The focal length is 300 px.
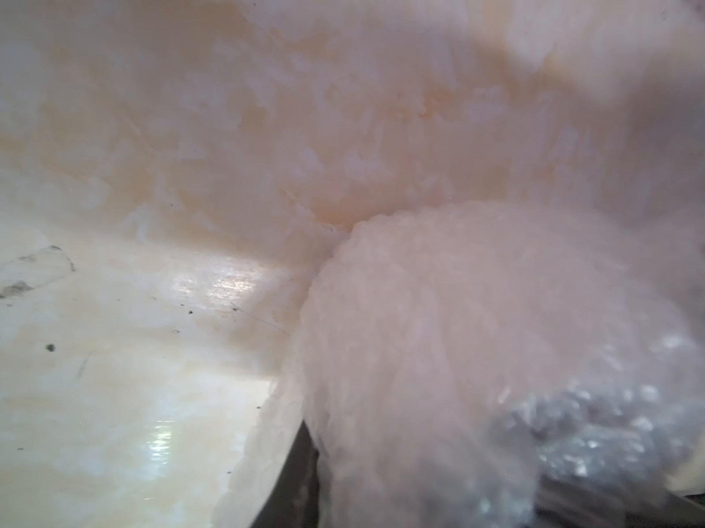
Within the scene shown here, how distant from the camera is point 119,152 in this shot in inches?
3.98

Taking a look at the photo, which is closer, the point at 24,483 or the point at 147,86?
the point at 147,86

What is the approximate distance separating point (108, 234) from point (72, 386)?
0.07 m

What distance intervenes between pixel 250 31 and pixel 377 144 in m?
0.06

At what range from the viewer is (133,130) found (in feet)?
0.33

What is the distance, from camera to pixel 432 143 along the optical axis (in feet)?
0.42

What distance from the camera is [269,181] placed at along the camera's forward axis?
118 millimetres

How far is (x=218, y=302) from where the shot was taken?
5.17 inches

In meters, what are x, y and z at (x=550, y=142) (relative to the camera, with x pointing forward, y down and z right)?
(0.144, -0.055, 0.094)

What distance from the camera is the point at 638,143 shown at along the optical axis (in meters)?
0.16

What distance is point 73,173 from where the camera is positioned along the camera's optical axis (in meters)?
0.10

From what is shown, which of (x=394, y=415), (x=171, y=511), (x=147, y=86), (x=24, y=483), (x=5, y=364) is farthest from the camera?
(x=171, y=511)

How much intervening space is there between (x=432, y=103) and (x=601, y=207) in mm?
118

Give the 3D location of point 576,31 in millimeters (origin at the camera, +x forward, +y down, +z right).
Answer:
(127, -93, 96)

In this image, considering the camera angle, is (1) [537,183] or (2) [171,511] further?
(2) [171,511]

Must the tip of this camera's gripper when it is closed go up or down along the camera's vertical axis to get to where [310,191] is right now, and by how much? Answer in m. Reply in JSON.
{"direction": "up", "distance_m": 0.077}

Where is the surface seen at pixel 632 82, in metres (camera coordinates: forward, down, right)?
(0.143, -0.081, 0.133)

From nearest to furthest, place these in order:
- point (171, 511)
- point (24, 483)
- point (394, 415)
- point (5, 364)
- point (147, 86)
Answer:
1. point (394, 415)
2. point (147, 86)
3. point (5, 364)
4. point (24, 483)
5. point (171, 511)

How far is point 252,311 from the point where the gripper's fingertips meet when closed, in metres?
0.07

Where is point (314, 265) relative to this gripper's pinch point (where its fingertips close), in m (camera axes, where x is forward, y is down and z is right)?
(0.040, -0.048, -0.014)

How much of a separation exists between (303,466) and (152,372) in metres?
0.11

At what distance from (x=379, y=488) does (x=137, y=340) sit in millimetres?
120

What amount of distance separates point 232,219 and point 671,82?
21.9 cm

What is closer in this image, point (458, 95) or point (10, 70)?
point (10, 70)

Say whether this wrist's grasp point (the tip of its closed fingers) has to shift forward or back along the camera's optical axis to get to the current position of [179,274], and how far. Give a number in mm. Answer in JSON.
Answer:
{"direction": "forward", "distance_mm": 26}

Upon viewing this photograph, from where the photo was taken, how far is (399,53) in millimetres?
113

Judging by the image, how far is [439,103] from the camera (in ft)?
0.41
